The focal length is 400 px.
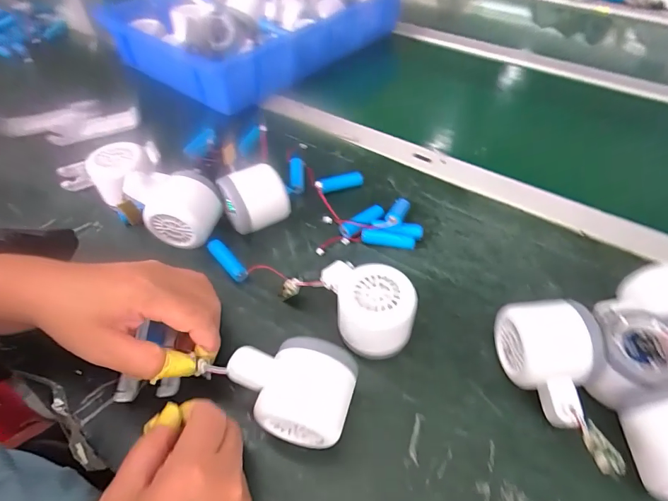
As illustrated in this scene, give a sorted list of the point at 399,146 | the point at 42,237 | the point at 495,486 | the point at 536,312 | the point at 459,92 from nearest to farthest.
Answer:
the point at 495,486
the point at 536,312
the point at 42,237
the point at 399,146
the point at 459,92

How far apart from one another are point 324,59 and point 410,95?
19.6 cm

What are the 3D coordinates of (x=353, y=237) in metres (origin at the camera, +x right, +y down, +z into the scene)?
(0.021, -0.013, 0.397)

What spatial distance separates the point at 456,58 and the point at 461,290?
50.8 cm

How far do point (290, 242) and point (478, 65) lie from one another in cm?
50.3

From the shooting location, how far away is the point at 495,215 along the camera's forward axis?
420 millimetres

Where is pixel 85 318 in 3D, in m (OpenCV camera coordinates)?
(-0.154, 0.043, 0.253)

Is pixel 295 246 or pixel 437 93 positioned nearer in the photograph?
pixel 295 246

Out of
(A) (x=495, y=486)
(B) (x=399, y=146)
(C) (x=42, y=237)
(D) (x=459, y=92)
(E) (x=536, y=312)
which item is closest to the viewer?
(A) (x=495, y=486)

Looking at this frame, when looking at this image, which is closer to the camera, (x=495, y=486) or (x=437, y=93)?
(x=495, y=486)

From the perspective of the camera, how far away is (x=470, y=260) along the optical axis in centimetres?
37.8

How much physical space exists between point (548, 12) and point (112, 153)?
958 mm

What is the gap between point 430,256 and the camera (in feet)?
1.265

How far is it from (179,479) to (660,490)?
0.282m

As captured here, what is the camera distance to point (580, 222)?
0.399m

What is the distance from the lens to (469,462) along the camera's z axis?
262 mm

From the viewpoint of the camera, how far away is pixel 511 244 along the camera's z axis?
0.387m

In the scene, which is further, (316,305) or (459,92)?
(459,92)

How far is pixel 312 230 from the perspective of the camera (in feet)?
1.354

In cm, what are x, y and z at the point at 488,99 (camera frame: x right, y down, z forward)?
(28.2, -27.1, 71.3)

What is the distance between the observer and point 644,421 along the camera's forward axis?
0.770 ft

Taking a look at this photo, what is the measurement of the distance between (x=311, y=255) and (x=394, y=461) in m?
0.198

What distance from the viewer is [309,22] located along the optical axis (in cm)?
59.6
